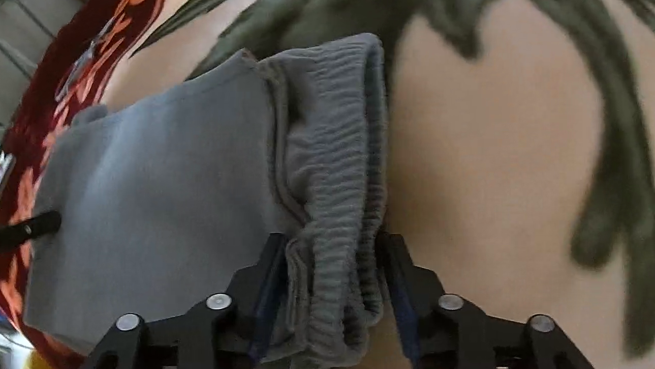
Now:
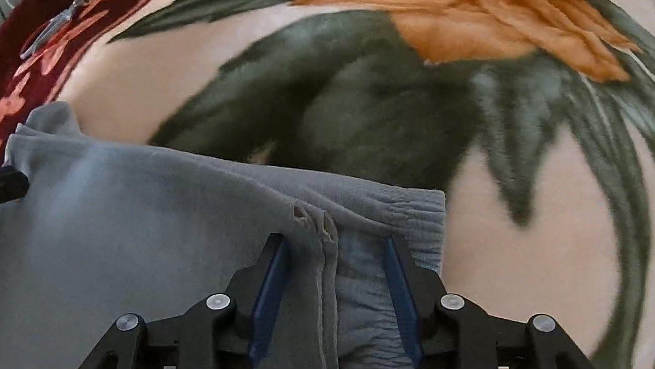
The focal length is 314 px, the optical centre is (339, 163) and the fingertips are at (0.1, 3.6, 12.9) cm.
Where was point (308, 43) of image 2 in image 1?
out of view
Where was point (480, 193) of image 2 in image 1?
[425, 44]
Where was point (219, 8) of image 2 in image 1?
[213, 1]
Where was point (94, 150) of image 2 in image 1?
[127, 112]
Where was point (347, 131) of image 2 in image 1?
[315, 38]
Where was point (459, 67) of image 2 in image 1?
out of view
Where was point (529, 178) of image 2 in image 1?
[472, 24]
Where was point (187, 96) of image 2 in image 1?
[197, 62]
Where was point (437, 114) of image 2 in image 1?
[384, 5]
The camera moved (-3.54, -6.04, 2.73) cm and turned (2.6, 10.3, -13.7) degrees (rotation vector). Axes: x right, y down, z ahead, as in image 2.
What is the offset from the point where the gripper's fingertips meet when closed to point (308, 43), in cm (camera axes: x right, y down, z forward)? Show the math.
Same point in image 1: out of view, so can't triangulate
Estimated depth: about 20.9 cm
Right of the camera: about -2.2 cm
Down from the camera: about -8.5 cm
Offset = (right, down, depth) - fingertips = (-2.2, -8.5, 20.9) - (0.1, 3.6, 12.9) = (-2.3, -12.1, 8.0) cm
Would the fingertips close on that exact spot? no
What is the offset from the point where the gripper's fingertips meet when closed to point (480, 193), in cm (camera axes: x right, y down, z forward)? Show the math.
Same point in image 1: (425, 44)
Lens distortion: too large to triangulate
Estimated depth: about 13.5 cm
Right of the camera: about 6.5 cm
Down from the camera: about 1.4 cm
Offset = (right, down, depth) - fingertips = (6.5, 1.4, 13.5) - (0.1, 3.6, 12.9) = (6.4, -2.2, 0.6) cm
Would the fingertips close on that exact spot? no
